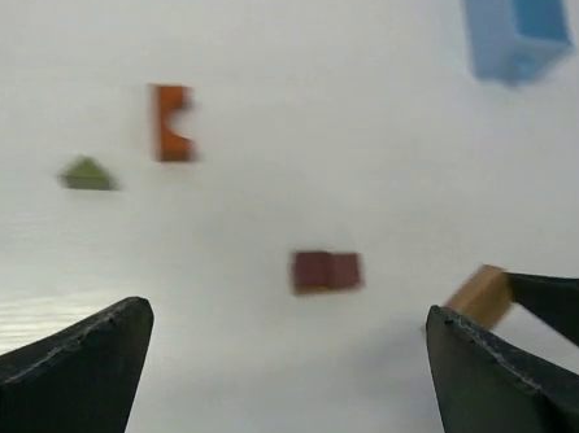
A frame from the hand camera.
**Question:** Coming at the olive-green triangle from the side nearest the gripper: is that from the left or right in the image?
**Answer:** right

**Question:** If the picture were rotated 90 degrees clockwise, would the olive-green triangle appear below or above the brown block seen at column 483, row 297?
**Answer:** above

